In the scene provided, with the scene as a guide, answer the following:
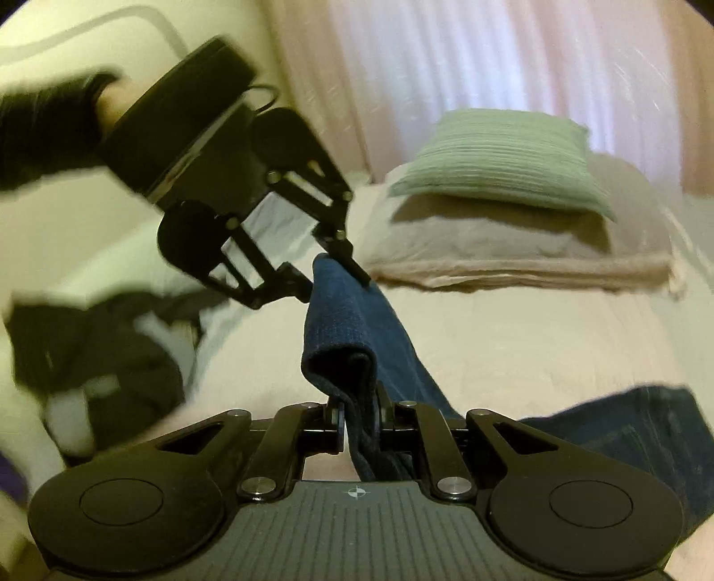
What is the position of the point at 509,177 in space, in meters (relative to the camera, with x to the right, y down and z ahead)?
(0.290, -0.248, 0.534)

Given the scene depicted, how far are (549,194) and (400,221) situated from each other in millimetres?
311

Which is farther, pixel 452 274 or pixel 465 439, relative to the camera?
pixel 452 274

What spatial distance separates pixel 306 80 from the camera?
1371 millimetres

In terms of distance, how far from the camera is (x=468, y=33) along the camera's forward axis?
1000 millimetres

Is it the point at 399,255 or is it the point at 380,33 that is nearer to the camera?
the point at 399,255

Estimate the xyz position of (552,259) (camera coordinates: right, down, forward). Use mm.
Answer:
(383, -101, 554)

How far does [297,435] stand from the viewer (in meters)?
0.081

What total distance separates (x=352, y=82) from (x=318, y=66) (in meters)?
0.198

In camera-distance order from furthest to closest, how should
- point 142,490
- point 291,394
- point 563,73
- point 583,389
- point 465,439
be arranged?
point 563,73 → point 291,394 → point 583,389 → point 465,439 → point 142,490

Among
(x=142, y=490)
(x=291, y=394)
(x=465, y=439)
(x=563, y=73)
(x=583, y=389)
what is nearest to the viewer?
(x=142, y=490)

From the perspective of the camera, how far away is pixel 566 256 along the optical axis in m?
0.544

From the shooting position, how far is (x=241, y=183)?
0.191 metres

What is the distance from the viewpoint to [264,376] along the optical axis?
0.576 meters

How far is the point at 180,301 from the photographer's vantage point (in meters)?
0.773

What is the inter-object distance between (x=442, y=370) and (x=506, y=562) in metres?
0.468

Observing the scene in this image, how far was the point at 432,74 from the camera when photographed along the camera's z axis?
3.887 feet

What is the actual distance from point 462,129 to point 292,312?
531 mm

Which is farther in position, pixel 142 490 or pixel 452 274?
pixel 452 274

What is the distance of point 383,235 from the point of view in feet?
2.272

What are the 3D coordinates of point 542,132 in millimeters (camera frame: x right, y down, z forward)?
(389, -367, 532)

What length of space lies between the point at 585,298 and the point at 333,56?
1489 mm

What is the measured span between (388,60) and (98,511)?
1661 mm
